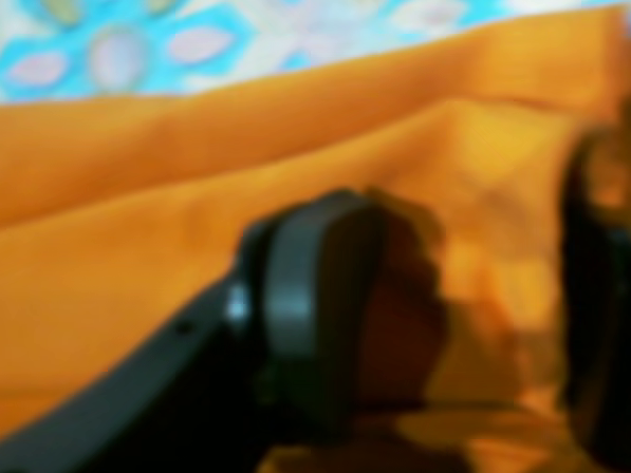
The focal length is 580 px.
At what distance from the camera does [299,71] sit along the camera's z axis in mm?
127

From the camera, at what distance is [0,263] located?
13.2 cm

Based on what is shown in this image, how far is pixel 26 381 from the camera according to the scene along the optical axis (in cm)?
12.7

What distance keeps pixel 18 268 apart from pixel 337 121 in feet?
0.229

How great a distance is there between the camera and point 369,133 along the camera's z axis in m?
0.113

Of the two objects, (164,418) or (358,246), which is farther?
(358,246)

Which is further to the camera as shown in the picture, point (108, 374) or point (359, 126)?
point (359, 126)

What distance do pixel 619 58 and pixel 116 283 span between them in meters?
0.106

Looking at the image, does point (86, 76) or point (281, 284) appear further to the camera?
point (86, 76)

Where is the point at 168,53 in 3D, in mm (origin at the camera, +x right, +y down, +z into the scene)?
(-33, -43, 152)

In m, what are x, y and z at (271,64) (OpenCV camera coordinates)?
(-0.009, -0.039, 0.143)

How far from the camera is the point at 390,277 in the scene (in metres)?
0.108

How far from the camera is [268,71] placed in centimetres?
14.3

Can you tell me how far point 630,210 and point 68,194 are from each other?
11.5 cm

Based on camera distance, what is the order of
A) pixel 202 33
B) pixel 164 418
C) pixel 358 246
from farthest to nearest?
pixel 202 33 → pixel 358 246 → pixel 164 418

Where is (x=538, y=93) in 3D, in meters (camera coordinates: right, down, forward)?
(0.041, -0.026, 0.102)

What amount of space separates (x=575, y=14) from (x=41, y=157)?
112mm

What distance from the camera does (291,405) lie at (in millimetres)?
89

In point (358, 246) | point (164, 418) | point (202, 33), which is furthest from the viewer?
point (202, 33)

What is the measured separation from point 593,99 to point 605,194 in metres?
0.017

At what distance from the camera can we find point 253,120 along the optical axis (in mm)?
124

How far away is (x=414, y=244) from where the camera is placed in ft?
0.349
